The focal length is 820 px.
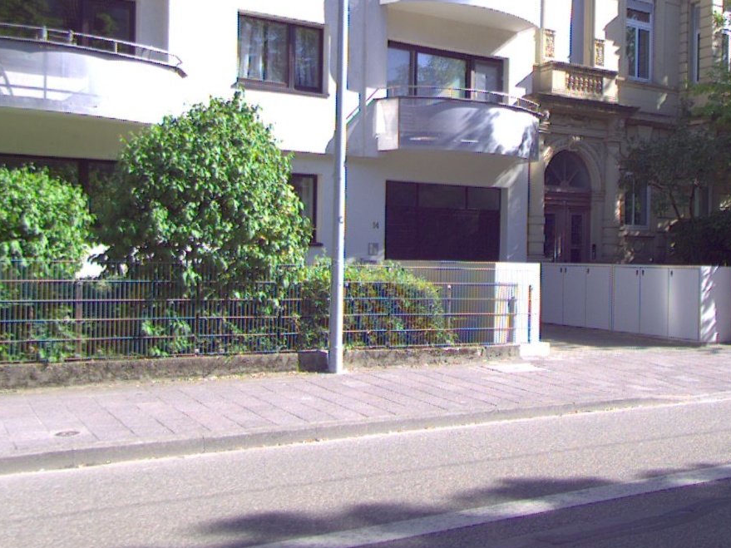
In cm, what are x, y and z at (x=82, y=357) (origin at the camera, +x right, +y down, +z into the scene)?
(-300, 84, 884)

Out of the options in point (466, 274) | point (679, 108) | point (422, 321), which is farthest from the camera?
point (679, 108)

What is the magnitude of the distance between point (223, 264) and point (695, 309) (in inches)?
331

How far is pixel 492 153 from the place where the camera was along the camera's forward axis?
61.0ft

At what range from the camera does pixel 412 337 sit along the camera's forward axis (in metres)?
11.1

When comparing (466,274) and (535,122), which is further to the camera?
(535,122)

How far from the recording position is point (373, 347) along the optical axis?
34.8 feet

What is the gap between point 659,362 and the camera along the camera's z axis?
1123 cm

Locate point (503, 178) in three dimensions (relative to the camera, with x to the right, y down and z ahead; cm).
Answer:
(318, -212, 1874)

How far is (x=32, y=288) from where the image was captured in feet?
29.2

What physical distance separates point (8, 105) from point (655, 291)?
11.5m

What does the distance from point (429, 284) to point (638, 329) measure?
17.4 ft

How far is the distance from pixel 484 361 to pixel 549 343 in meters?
2.26

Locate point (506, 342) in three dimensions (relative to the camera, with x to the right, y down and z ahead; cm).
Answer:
(201, 93, 1162)

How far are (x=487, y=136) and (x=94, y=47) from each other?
7.90 m

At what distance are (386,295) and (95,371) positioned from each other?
154 inches

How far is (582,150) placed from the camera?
2013 centimetres

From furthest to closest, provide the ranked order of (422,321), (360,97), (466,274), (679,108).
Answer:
1. (679,108)
2. (360,97)
3. (466,274)
4. (422,321)

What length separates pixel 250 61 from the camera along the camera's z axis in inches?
626

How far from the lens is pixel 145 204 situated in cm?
892

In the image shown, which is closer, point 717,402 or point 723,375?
point 717,402

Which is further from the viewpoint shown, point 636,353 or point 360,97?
point 360,97

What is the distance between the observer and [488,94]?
16.8 m
